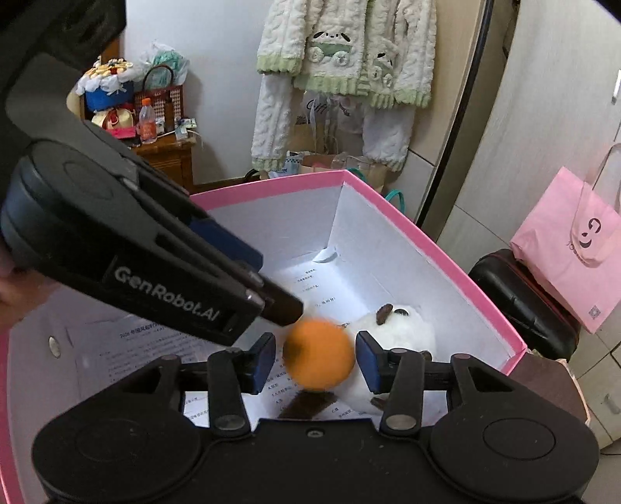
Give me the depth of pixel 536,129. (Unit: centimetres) 50.7 centimetres
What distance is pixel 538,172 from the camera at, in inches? 21.6 inches
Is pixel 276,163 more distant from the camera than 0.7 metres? yes
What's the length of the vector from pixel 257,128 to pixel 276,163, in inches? 5.1 inches
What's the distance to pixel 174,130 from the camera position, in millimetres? 902 millimetres
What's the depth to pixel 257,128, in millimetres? 809 millimetres
